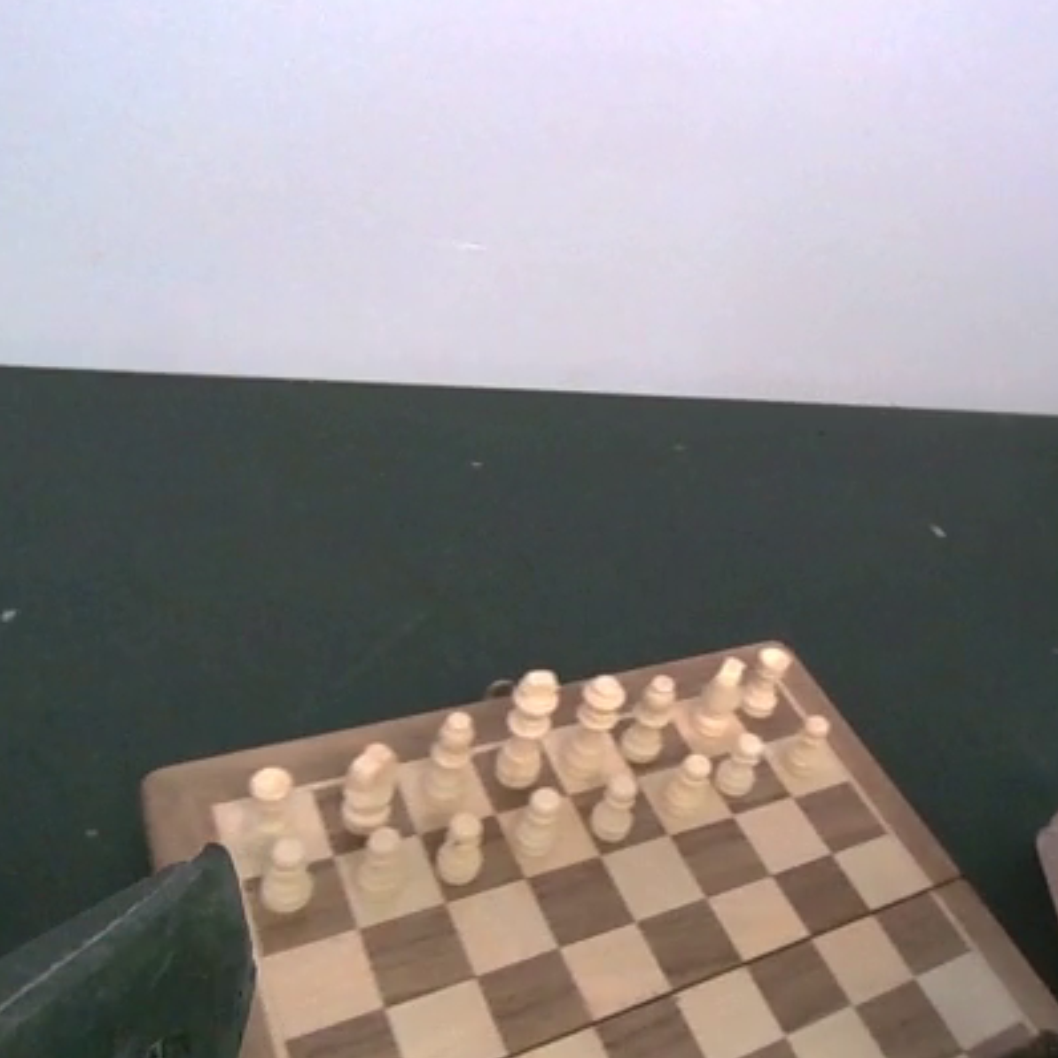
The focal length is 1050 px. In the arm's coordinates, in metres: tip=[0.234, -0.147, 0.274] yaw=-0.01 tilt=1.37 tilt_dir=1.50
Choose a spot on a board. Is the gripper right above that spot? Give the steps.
Board: pixel (758, 995)
Going straight down, the gripper lands: below the image
Offset right in the image ≈ 0.098 m
Offset up in the image ≈ 0.141 m
Image right, in the arm's axes = (cos(yaw), sin(yaw)) = (cos(-0.01), sin(-0.01)) = (1.000, -0.010)
Image up, in the arm's axes = (-sin(yaw), cos(yaw)) = (0.010, 1.000)
Move = offset right * image right + offset up * image up = 0.098 * (1.000, -0.010) + 0.141 * (0.010, 1.000) = (0.099, 0.140) m
Target = tip + move = (0.234, -0.147) + (0.099, 0.140) = (0.333, -0.007) m
Distance to move = sqrt(0.099^2 + 0.140^2) = 0.171 m
Lined up (within 0.02 m)? 0.171 >= 0.02, so no
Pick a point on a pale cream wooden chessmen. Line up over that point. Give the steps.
Pale cream wooden chessmen: pixel (540, 689)
Going straight down, the gripper lands: below the image
Offset right in the image ≈ 0.002 m
Offset up in the image ≈ 0.217 m
Image right, in the arm's axes = (cos(yaw), sin(yaw)) = (cos(-0.01), sin(-0.01)) = (1.000, -0.010)
Image up, in the arm's axes = (-sin(yaw), cos(yaw)) = (0.010, 1.000)
Move = offset right * image right + offset up * image up = 0.002 * (1.000, -0.010) + 0.217 * (0.010, 1.000) = (0.004, 0.217) m
Target = tip + move = (0.234, -0.147) + (0.004, 0.217) = (0.238, 0.070) m
Distance to move = sqrt(0.004^2 + 0.217^2) = 0.217 m
Already lined up (within 0.02 m)? 0.217 >= 0.02, so no
